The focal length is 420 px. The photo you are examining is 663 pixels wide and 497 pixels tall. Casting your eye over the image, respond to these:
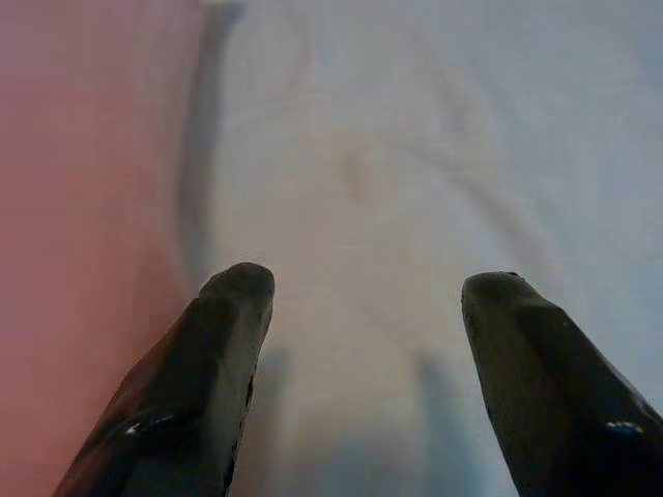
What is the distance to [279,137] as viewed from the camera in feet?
0.78

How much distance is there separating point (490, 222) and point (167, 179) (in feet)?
0.53

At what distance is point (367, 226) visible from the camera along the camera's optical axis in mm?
201

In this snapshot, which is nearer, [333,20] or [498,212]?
[498,212]

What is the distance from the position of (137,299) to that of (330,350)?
8.0cm

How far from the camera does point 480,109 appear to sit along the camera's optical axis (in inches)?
9.73

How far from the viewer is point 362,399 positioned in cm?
15.5

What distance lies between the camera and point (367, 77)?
0.27 meters

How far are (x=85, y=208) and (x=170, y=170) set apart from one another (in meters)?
0.04

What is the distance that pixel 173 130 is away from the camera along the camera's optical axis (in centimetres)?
23.5

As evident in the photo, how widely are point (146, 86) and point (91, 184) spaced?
0.280ft

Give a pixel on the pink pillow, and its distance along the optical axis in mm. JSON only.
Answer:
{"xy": [83, 207], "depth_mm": 195}

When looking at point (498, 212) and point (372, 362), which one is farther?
point (498, 212)

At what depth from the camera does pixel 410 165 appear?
0.732 ft

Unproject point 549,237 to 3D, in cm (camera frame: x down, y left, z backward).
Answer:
(-0.6, -9.8, -19.4)

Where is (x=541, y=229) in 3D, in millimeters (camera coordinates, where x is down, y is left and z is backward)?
(-10, -95, -197)

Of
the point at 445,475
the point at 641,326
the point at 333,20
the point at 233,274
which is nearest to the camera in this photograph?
the point at 233,274

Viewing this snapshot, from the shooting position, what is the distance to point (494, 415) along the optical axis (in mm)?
86
